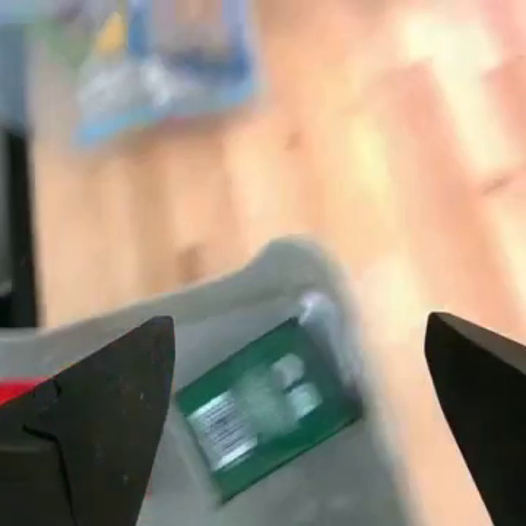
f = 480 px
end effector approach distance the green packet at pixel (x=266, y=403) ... 3.7 in
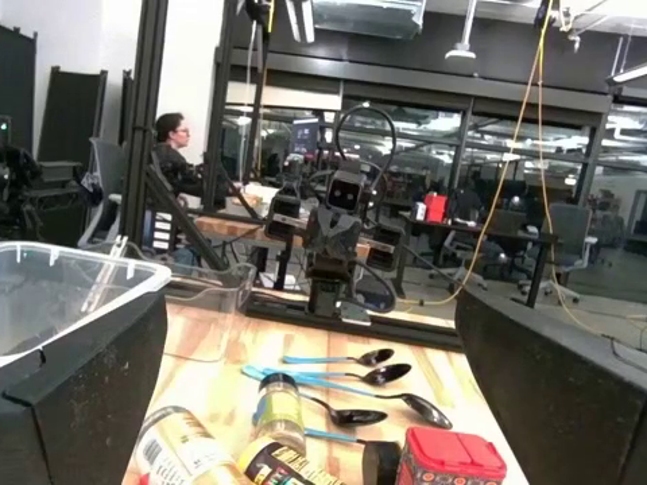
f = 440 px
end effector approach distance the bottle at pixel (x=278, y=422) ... 8.8 in
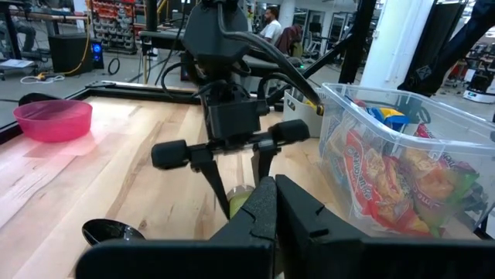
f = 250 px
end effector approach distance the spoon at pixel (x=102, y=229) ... 4.1 in
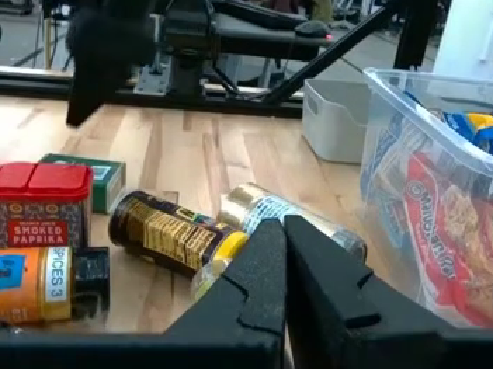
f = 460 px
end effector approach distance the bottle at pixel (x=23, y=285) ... 5.2 in
